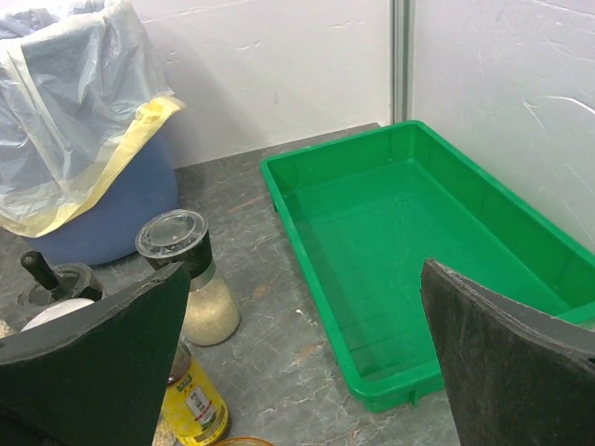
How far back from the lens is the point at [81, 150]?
It's about 39.8 cm away.
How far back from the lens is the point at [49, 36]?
It's about 34.9 cm away.
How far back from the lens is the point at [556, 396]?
It's about 6.7 cm away.
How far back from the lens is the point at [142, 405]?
It's about 11.0 cm away.
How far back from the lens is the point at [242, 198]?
It's about 60.8 cm away.
